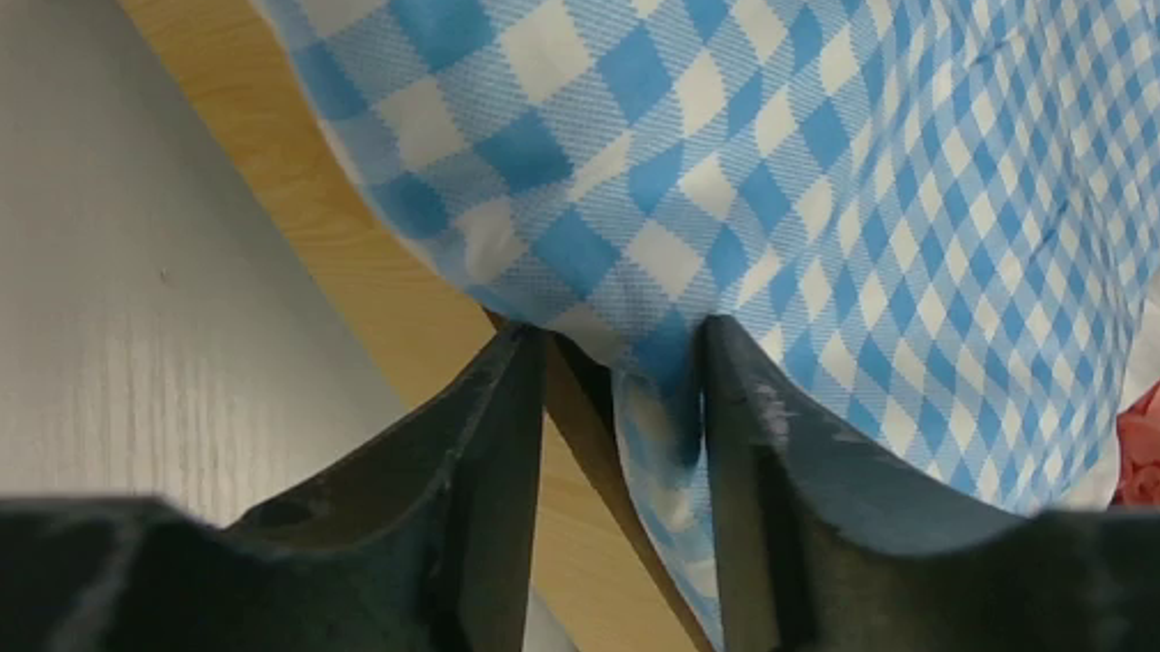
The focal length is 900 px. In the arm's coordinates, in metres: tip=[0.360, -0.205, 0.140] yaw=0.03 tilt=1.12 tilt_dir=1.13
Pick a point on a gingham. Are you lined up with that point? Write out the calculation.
Gingham: at (837, 8)
Where the gripper would land if lowered straight down: (619, 334)
Error right in the picture ≈ 0.040 m
Error up in the picture ≈ 0.059 m
Picture right, in the arm's axes = (cos(yaw), sin(yaw)) = (cos(0.03), sin(0.03)) = (1.000, 0.030)
Picture up, in the arm's axes = (-sin(yaw), cos(yaw)) = (-0.030, 1.000)
Move = error right × picture right + error up × picture up = 0.040 × (1.000, 0.030) + 0.059 × (-0.030, 1.000) = (0.038, 0.060) m
Target = tip + move = (0.360, -0.205) + (0.038, 0.060) = (0.398, -0.145) m
Length of the move = √(0.038² + 0.060²) = 0.071 m
Lined up (within 0.02 m)? 0.071 ≥ 0.02, so no
